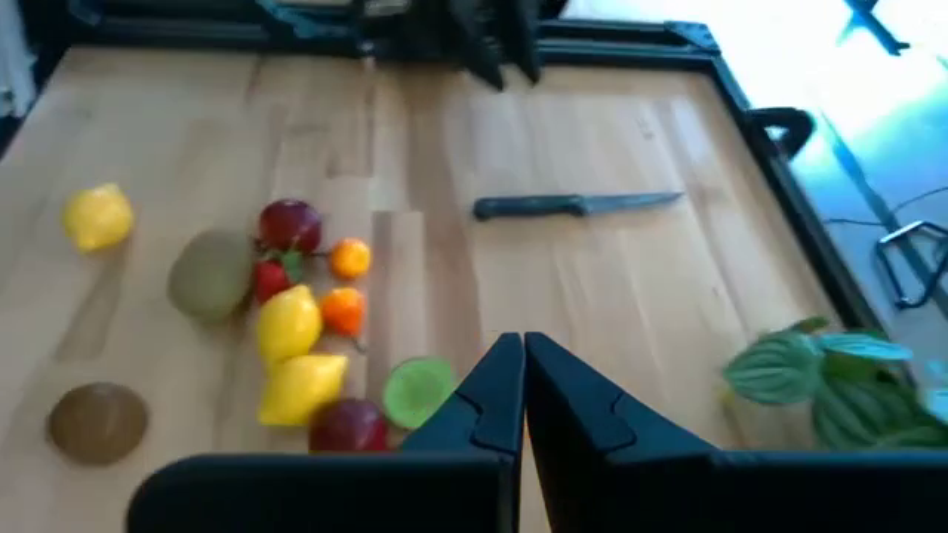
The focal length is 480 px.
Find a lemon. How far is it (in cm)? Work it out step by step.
Position in the image: (304, 385)
Endpoints: (265, 390), (341, 390)
Apparent size = 341 - 265 = 76 px
Real size ≈ 4.6 cm
Distance = focal length * real size / apparent size = 480 * 4.6 / 76 = 29.1 cm
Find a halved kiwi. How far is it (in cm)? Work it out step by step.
Position in the image: (419, 385)
Endpoints: (388, 417), (445, 359)
Apparent size = sqrt((445 - 388)^2 + (417 - 359)^2) = 81 px
Real size ≈ 5.3 cm
Distance = focal length * real size / apparent size = 480 * 5.3 / 81 = 31.4 cm
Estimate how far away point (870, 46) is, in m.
2.393
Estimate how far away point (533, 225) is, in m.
0.440
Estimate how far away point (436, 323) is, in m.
0.376
